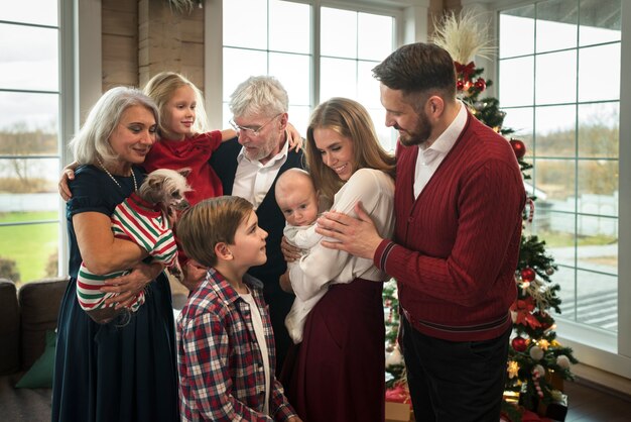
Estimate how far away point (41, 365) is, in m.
3.203
